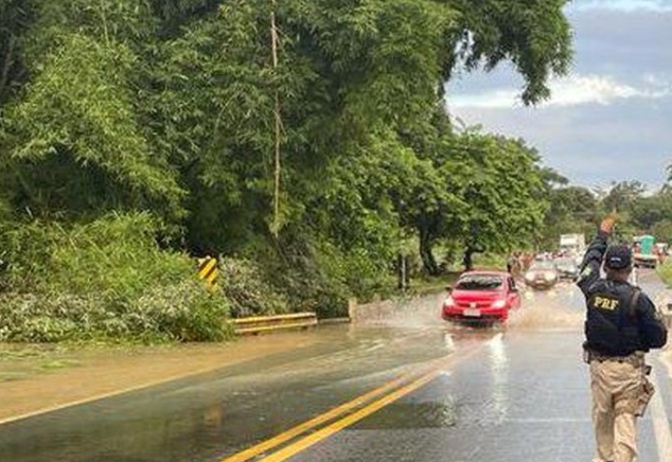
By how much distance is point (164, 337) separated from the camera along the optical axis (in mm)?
21494

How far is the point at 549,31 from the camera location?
27114mm

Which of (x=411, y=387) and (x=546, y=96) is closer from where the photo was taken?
(x=411, y=387)

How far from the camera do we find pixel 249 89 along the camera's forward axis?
988 inches

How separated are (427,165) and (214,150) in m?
29.9

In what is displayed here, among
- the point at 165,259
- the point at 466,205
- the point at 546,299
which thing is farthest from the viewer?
the point at 466,205

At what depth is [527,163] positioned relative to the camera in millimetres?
63304

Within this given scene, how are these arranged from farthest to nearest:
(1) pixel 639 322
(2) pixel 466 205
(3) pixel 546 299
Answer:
(2) pixel 466 205 → (3) pixel 546 299 → (1) pixel 639 322

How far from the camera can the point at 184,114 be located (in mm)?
25235

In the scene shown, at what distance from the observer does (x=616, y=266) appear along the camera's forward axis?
7.11 meters

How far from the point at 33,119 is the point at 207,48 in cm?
509

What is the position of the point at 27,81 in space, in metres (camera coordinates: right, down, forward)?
(-8.05, -3.91, 26.96)

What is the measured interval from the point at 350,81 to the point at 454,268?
175 ft

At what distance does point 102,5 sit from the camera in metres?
25.0

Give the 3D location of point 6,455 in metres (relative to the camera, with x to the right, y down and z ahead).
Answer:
(-2.86, 1.95, 8.92)

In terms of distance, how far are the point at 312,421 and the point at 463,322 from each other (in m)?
16.6

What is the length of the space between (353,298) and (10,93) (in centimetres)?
1207

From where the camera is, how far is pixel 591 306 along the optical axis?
7150 mm

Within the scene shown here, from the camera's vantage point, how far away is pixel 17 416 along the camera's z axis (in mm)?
11409

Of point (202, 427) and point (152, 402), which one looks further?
point (152, 402)

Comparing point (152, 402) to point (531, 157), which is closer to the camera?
point (152, 402)

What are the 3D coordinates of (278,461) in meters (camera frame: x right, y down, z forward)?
(-0.47, 1.88, 8.36)

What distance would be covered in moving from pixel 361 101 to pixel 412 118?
1.44 m
